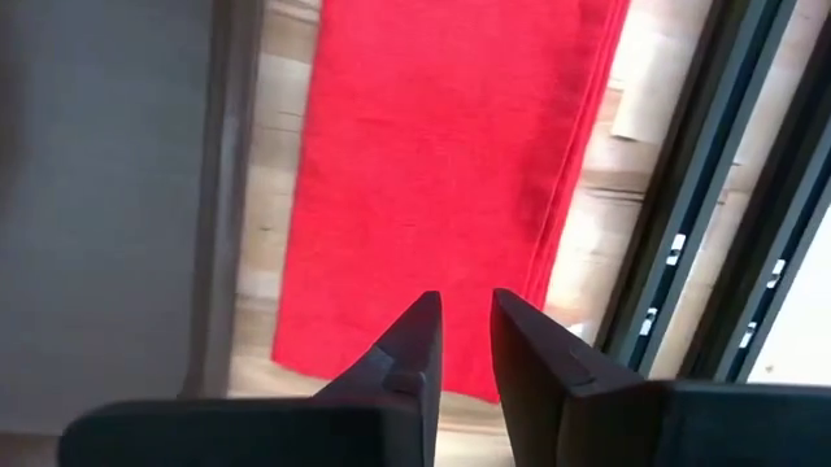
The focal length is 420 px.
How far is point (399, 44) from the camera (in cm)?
16.0
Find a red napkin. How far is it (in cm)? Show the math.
Position in the image: (460, 82)
Edge pixels: (300, 164), (568, 202)
Size in the image = sqrt((568 - 300)^2 + (202 - 164)^2) = 271 px
Physical size ≈ 11.5 cm
Distance = focal length * physical size / size in the image = 420 * 11.5 / 271 = 17.8 cm
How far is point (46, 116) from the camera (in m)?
0.158
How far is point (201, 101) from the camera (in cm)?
16.4
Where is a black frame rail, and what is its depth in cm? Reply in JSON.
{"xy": [745, 23], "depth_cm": 16.6}
